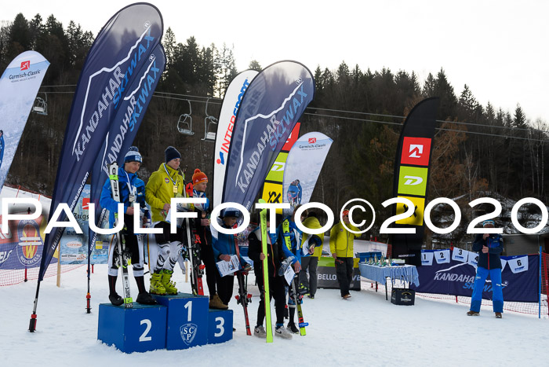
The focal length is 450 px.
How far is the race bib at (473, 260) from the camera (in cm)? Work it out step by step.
Opposite edges: (475, 252), (473, 267)
Physical size ≈ 34.0 cm
Size in pixels = √((475 - 473)² + (267 - 252)²) = 15 px
Distance from the camera = focal length × physical size / size in pixels = 450 × 34.0 / 15 = 1020.0 cm
